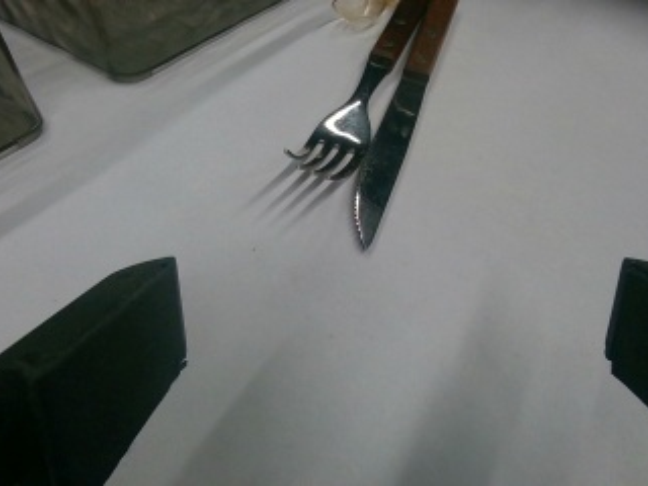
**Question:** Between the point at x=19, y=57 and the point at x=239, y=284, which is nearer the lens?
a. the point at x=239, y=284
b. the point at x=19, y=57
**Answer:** a.

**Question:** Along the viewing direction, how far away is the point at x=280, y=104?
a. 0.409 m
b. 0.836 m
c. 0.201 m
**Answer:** c.

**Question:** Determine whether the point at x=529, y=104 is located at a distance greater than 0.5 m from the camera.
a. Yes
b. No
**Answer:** b.

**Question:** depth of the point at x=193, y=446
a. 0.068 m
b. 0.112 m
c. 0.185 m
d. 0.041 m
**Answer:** b.

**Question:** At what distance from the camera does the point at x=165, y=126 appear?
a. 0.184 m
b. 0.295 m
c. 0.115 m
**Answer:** a.

